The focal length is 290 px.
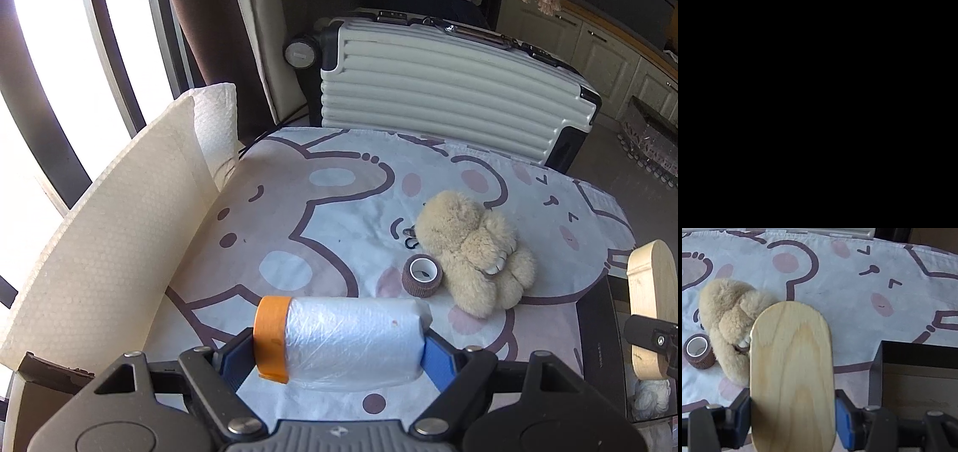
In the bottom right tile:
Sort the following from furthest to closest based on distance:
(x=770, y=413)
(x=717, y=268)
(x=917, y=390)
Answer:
(x=717, y=268) → (x=917, y=390) → (x=770, y=413)

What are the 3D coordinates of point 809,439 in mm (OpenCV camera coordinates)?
(-4, 43, 121)

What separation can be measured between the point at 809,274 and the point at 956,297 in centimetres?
24.9

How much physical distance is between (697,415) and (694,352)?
285 mm

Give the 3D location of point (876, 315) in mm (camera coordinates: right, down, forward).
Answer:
(82, -35, 412)

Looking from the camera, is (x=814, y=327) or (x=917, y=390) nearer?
(x=814, y=327)

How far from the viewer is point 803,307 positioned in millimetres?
134

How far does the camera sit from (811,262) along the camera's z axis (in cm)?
46.9

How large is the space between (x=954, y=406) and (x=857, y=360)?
14.1 cm

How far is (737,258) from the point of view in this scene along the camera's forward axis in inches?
18.51

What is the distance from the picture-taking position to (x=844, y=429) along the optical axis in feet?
0.347

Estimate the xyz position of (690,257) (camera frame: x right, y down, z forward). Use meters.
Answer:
(-0.235, -0.151, 0.474)

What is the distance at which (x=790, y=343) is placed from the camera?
5.11 inches

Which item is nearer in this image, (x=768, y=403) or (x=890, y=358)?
(x=768, y=403)

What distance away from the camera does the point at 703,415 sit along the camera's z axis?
3.40 inches

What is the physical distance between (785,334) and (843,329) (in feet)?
0.886

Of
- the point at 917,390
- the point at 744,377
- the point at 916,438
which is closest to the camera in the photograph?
the point at 916,438

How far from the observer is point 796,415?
12.3 centimetres

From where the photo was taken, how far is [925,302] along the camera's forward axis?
17.00 inches

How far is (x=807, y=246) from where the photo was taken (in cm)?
48.6

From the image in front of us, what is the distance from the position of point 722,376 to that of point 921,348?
0.241 metres

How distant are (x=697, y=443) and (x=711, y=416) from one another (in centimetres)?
1.8
